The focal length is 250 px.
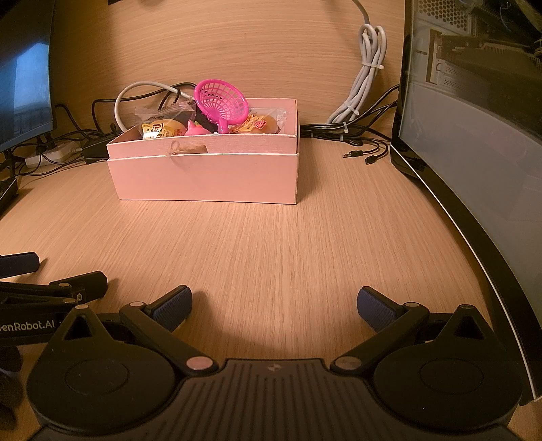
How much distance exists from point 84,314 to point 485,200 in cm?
25.9

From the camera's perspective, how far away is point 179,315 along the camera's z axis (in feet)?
0.366

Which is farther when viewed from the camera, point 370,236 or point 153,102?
point 153,102

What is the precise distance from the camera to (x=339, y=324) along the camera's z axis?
0.145 m

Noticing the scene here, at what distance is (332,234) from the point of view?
210 mm

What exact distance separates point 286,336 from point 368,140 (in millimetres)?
362

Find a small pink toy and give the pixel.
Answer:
(196,130)

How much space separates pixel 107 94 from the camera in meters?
0.359

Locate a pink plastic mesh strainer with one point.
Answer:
[222, 101]

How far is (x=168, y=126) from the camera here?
23.7 centimetres

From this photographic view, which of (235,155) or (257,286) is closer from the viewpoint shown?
(257,286)

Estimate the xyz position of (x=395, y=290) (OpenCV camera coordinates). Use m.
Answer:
(0.085, 0.047, 0.165)

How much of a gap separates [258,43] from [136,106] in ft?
0.818

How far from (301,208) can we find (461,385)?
0.684ft

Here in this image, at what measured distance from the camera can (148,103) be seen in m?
0.380

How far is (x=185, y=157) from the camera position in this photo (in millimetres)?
214

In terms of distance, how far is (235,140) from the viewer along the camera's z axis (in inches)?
8.09

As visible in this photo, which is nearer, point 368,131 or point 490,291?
point 490,291

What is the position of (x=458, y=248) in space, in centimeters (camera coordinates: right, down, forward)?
(17.3, 2.2, 19.8)
